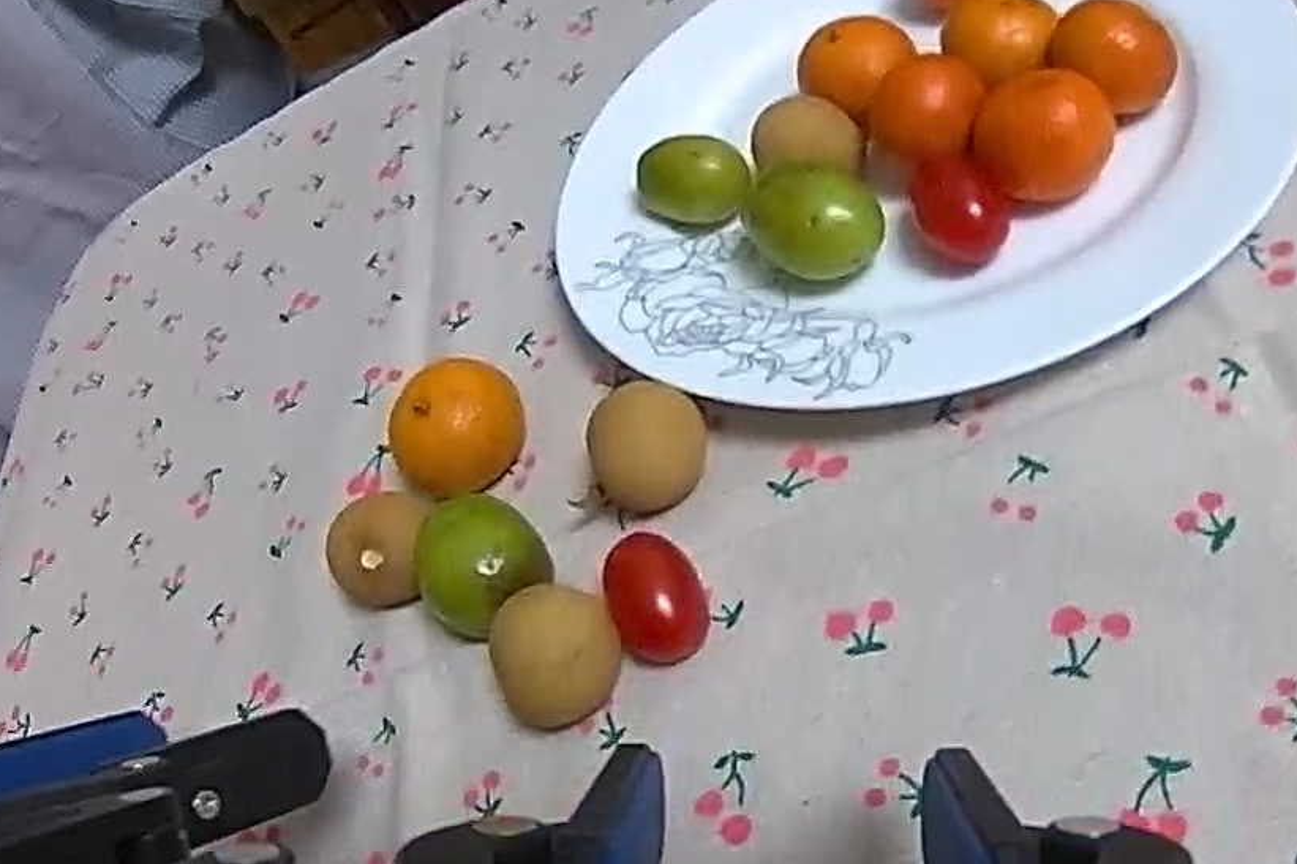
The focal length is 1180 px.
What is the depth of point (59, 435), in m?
0.398
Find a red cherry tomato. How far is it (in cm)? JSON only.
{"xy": [653, 586], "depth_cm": 22.9}
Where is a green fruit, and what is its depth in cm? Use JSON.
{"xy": [477, 552], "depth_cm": 24.4}
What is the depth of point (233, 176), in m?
0.457
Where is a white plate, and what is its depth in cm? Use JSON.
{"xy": [705, 316], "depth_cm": 27.5}
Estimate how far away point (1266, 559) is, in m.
0.199
